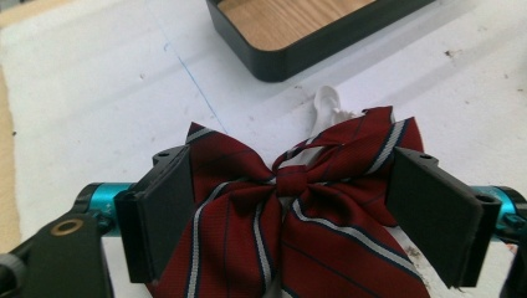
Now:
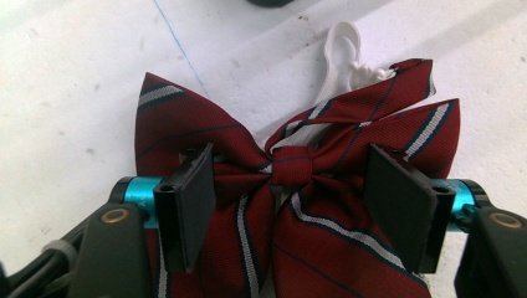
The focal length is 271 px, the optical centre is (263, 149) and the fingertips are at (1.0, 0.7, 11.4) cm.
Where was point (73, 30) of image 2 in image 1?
[141, 105]
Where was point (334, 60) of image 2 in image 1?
[323, 111]
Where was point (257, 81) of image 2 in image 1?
[267, 129]
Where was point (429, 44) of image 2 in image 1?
[392, 97]
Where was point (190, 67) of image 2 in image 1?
[219, 123]
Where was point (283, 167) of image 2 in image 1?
[284, 179]
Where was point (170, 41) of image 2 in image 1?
[206, 107]
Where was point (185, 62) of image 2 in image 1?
[215, 120]
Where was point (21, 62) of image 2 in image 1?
[104, 127]
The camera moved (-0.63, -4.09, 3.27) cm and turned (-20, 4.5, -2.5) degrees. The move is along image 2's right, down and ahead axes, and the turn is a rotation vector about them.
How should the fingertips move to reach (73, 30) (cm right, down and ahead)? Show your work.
Same point in image 1: (141, 105)
Lens distortion: small
With the camera's turn undone = (141, 105) rotated by (20, -4.5, 2.5) degrees = (100, -14)
Parallax in y = -14 - 30 = -44 px
Pixels from centre = -14 - 149 = -163 px
Depth = (focal length · move down - pixels from centre · move ahead) / parallax = (271 · (-4.09) - (-163) · 3.27) / (-44) = (-1108.39 - (-533.01)) / (-44) = -575.38 / (-44) = 13.1 cm
Right of the camera = (x - centre x) · depth / focal length = (73 - 263) · 13.1 / 271 = -9.2 cm
Down from the camera = (y - centre y) · depth / focal length = (30 - 149) · 13.1 / 271 = -5.8 cm
Offset = (right, down, depth) - fingertips = (-9.2, -5.8, 13.1) - (1.0, 0.7, 11.4) = (-10.2, -6.5, 1.7) cm
Would the fingertips close on that exact spot? no
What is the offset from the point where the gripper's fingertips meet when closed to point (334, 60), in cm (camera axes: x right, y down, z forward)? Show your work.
Same point in image 1: (323, 111)
Lens distortion: small
With the camera's turn undone = (323, 111) rotated by (20, -4.5, 2.5) degrees = (310, 9)
Parallax in y = 9 - 60 = -51 px
Pixels from centre = 9 - 149 = -140 px
Depth = (focal length · move down - pixels from centre · move ahead) / parallax = (271 · (-4.09) - (-140) · 3.27) / (-51) = (-1108.39 - (-457.8)) / (-51) = -650.59 / (-51) = 12.8 cm
Right of the camera = (x - centre x) · depth / focal length = (334 - 263) · 12.8 / 271 = 3.4 cm
Down from the camera = (y - centre y) · depth / focal length = (60 - 149) · 12.8 / 271 = -4.2 cm
Offset = (right, down, depth) - fingertips = (3.4, -4.2, 12.8) - (1.0, 0.7, 11.4) = (2.4, -4.9, 1.4) cm
Would the fingertips close on that exact spot? no
